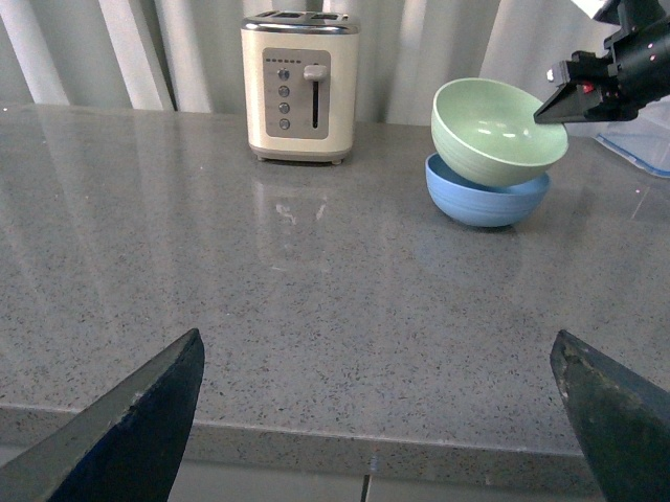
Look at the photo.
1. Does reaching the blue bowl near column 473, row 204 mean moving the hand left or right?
right
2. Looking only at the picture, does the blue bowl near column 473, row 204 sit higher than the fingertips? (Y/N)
Y.
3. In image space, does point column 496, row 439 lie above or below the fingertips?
Below.
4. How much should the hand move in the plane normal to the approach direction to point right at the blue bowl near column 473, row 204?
0.131 m right, then 0.094 m down.
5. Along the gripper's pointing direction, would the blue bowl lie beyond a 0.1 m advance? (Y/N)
Y.
